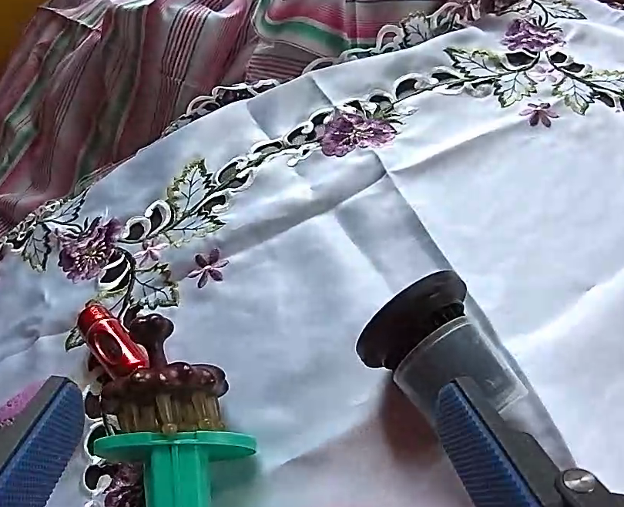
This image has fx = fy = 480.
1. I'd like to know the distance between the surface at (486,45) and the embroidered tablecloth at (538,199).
19.7 centimetres
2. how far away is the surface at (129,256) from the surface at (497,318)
26.3 centimetres
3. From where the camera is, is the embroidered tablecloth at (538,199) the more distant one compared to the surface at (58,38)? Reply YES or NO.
NO
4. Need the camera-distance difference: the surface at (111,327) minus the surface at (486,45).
-11.5 centimetres
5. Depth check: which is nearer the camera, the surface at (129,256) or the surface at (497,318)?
The surface at (497,318)
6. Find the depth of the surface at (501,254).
25.4 centimetres
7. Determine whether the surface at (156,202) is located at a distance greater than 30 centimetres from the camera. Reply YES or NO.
YES
